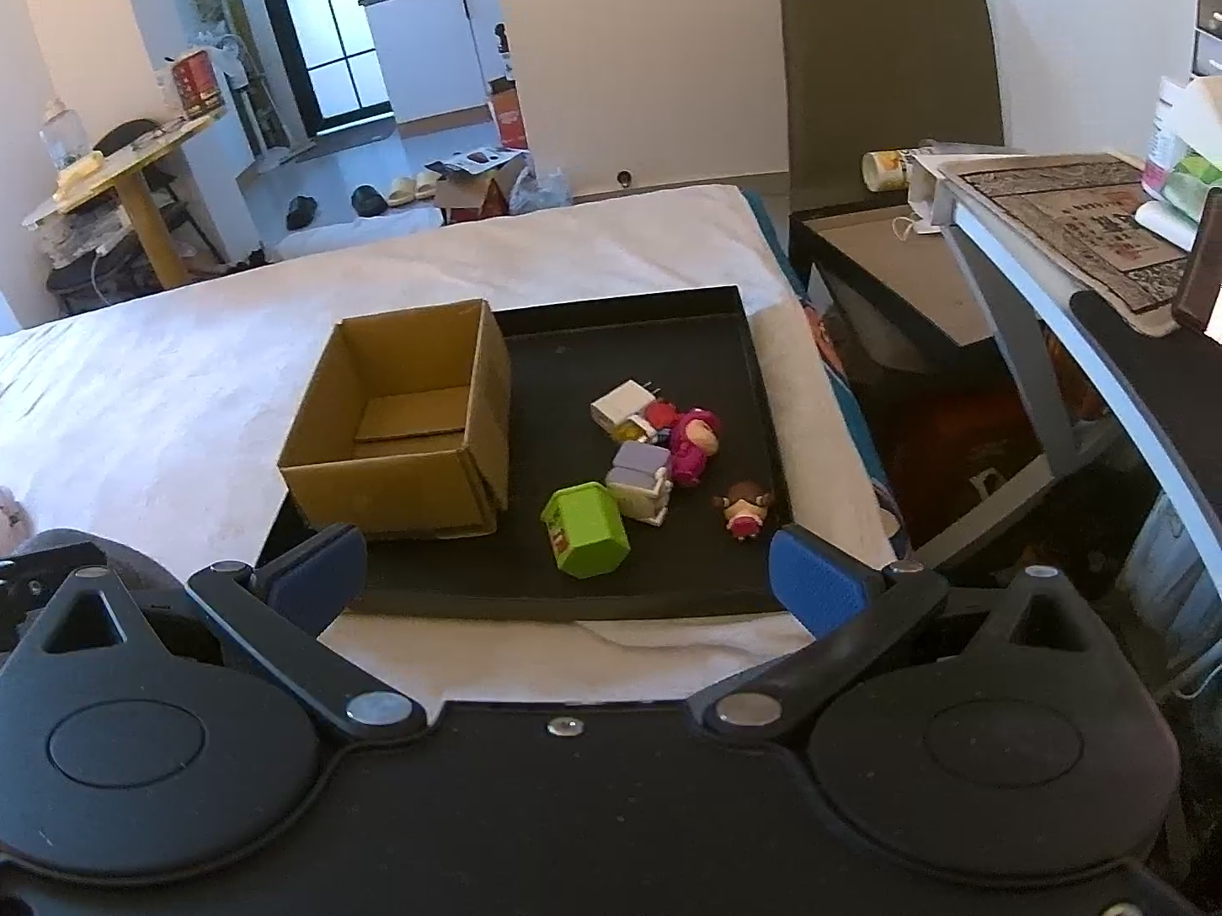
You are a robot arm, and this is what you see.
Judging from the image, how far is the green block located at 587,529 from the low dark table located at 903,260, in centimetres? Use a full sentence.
The distance from the green block located at 587,529 to the low dark table located at 903,260 is 55.0 cm.
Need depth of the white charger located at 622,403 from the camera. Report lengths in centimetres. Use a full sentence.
Measured from the camera, the white charger located at 622,403 is 53.5 cm away.
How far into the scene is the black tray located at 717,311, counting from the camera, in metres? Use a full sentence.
The distance between the lens and the black tray located at 717,311 is 0.629 m.
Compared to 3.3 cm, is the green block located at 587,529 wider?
yes
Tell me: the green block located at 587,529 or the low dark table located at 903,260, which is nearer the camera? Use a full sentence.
In the comparison between the green block located at 587,529 and the low dark table located at 903,260, the closer to the camera is the green block.
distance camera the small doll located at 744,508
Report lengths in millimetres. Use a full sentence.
The small doll located at 744,508 has a depth from the camera of 424 mm.
